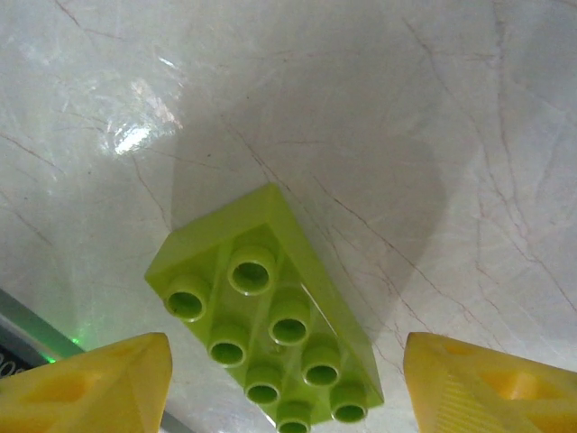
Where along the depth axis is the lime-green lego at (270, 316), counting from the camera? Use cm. 7.9 cm
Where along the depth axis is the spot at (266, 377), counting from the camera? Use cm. 8.6 cm
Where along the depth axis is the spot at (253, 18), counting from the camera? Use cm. 6.9 cm
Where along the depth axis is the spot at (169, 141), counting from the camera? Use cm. 8.1 cm
